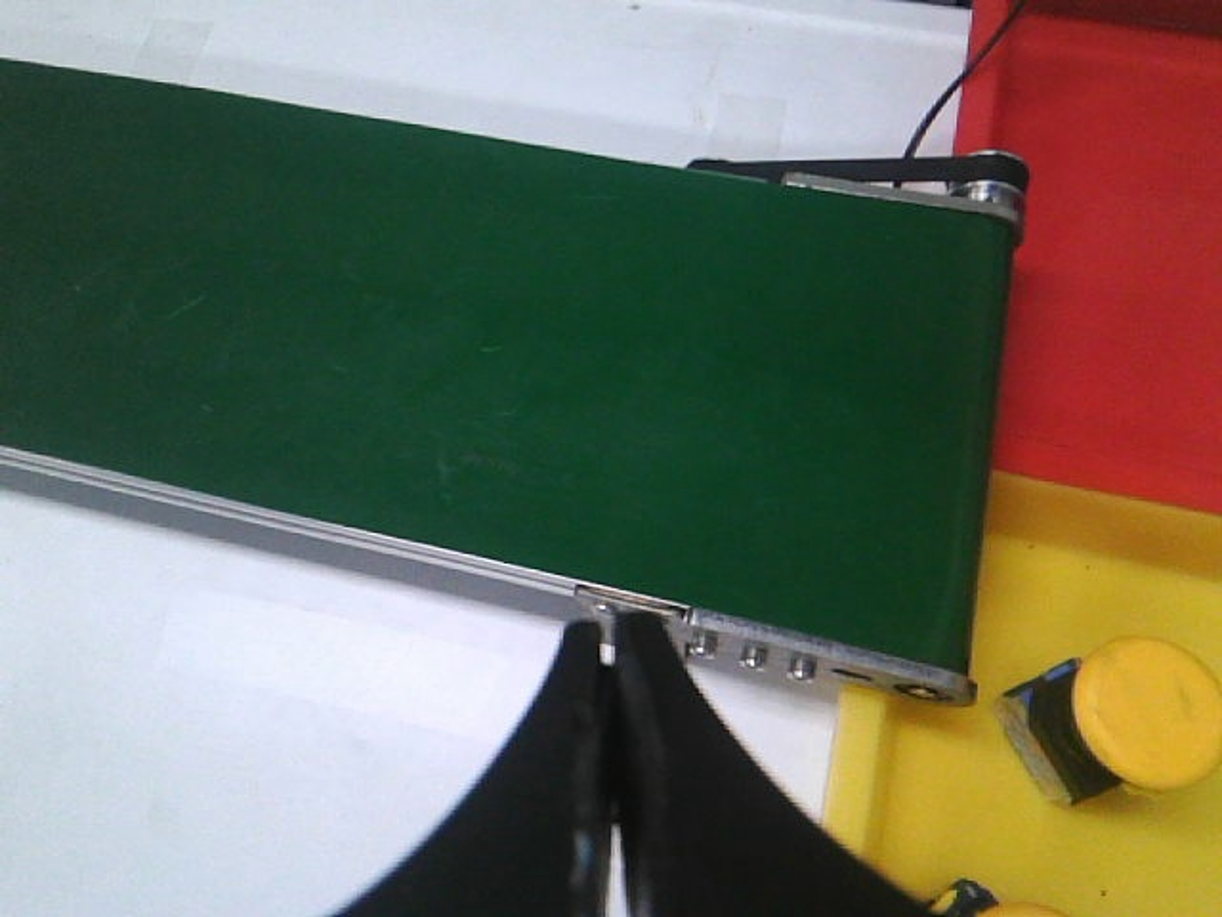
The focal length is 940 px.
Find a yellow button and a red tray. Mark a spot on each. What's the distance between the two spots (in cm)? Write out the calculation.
Yellow button: pixel (1148, 698), depth ≈ 24.3 cm
Red tray: pixel (1100, 90), depth ≈ 40.9 cm
Gap in the image plane ≈ 22.9 cm
Depth gap = 40.9 - 24.3 = 16.6 cm
Straight-line distance = √(gap in the image plane² + depth gap²) = √(22.9² + 16.6²) = 28.3 cm
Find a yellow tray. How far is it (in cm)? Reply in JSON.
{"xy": [936, 801], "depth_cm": 30.7}
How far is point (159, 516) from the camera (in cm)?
36.0
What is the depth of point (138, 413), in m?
0.302
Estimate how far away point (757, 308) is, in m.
0.303
